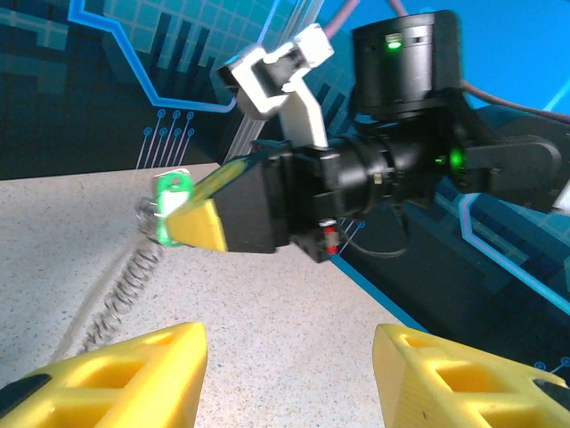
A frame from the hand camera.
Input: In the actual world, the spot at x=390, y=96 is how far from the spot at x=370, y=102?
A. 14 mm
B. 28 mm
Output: A.
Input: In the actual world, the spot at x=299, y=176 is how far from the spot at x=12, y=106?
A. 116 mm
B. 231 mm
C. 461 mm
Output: C.
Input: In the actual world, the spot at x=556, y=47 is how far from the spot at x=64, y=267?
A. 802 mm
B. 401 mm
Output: A.
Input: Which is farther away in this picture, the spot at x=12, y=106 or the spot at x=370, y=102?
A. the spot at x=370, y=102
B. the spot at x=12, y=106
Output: B.
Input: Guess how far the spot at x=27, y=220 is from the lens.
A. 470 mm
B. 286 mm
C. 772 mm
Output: A.
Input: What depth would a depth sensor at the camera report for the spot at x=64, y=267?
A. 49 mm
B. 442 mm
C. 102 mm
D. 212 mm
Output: B.
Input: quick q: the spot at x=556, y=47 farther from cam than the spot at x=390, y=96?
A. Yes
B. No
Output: A.
